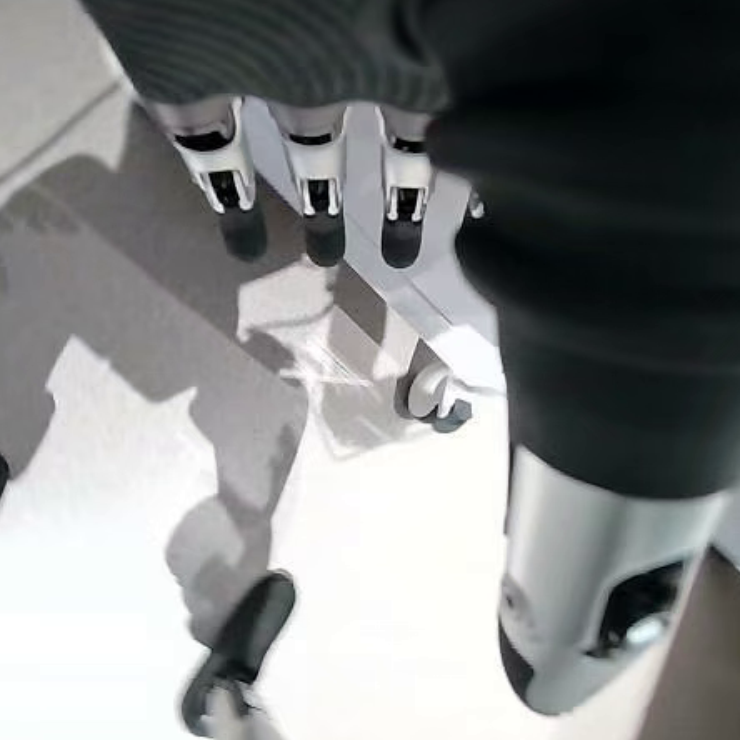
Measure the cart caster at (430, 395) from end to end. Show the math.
Physical size ≈ 10.1 cm
Endpoints: (416, 373), (454, 430)
Size in the image = √((454 - 416)² + (430 - 373)²) = 69 px
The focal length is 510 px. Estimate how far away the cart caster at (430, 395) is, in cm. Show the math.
Depth = focal length · physical size / size in the image = 510 · 10.1 / 69 = 74.7 cm
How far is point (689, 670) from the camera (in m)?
1.124
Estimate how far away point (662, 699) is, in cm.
107.7
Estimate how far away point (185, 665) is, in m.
0.648
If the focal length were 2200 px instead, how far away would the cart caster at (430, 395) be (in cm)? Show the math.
Depth = focal length · physical size / size in the image = 2200 · 10.1 / 69 = 322.0 cm
